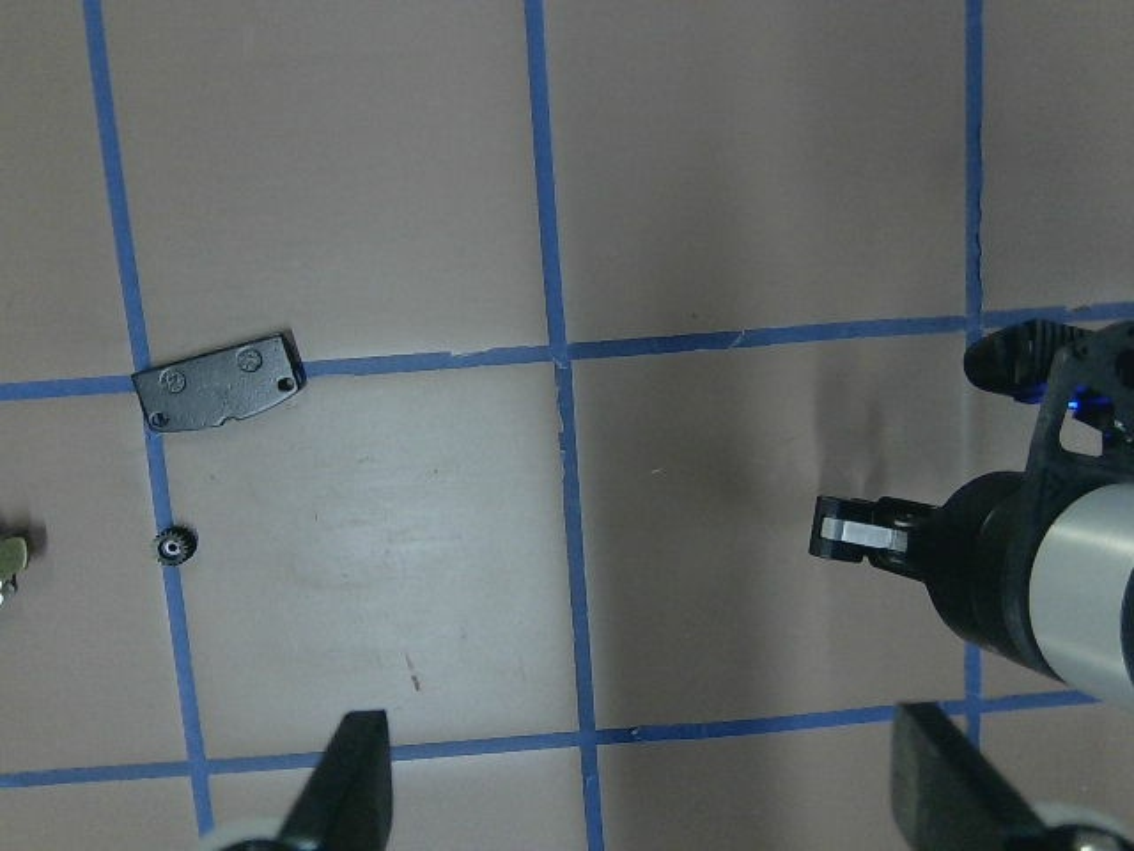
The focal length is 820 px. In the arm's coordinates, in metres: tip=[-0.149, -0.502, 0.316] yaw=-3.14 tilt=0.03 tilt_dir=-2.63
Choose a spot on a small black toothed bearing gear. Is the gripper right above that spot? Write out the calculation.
Small black toothed bearing gear: at (174, 545)
Where the gripper would land: (580, 473)
Error right in the picture ≈ -0.238 m
Error up in the picture ≈ -0.037 m
Picture right, in the arm's axes = (cos(yaw), sin(yaw)) = (cos(-3.14), sin(-3.14)) = (-1.000, -0.002)
Picture up, in the arm's axes = (-sin(yaw), cos(yaw)) = (0.002, -1.000)
Move = error right × picture right + error up × picture up = -0.238 × (-1.000, -0.002) + (-0.037) × (0.002, -1.000) = (0.238, 0.037) m
Goal = tip + move = (-0.149, -0.502) + (0.238, 0.037) = (0.089, -0.465) m
Length of the move = √(0.238² + 0.037²) = 0.241 m
Lined up (within 0.02 m)? 0.241 ≥ 0.02, so no
